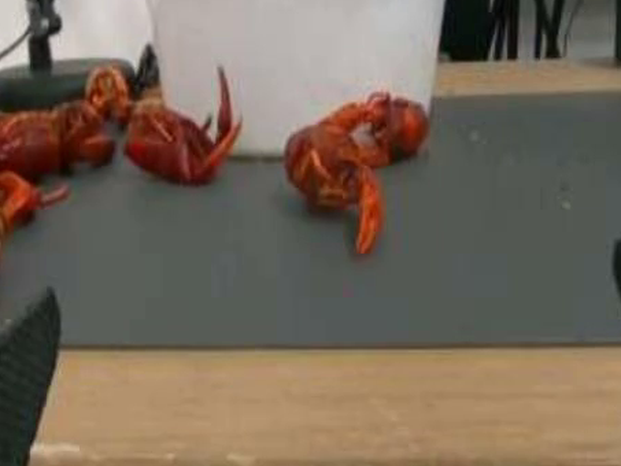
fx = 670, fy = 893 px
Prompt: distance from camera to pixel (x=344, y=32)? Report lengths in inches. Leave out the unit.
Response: 15.1

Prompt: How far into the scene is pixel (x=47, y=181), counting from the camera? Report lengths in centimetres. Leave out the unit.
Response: 38.1

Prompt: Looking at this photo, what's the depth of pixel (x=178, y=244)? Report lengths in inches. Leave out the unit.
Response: 11.5

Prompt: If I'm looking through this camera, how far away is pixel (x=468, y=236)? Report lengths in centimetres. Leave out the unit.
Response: 29.0

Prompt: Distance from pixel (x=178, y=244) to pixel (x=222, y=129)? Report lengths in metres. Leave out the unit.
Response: 0.099

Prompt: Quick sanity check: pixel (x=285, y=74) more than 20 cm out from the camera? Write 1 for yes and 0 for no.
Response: 1

